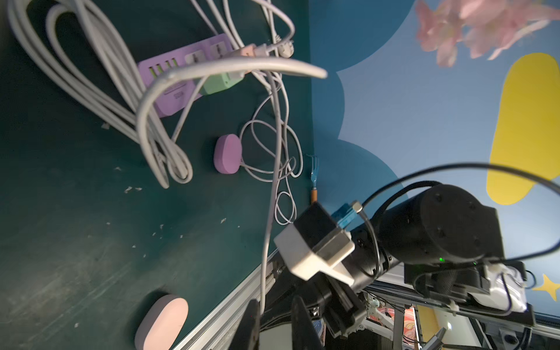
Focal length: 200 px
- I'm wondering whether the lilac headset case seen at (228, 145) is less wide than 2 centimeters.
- no
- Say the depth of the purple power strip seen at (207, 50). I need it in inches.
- 9.9 inches
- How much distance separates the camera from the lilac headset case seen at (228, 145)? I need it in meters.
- 0.300 meters
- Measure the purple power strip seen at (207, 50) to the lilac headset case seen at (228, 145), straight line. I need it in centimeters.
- 11.5 centimeters
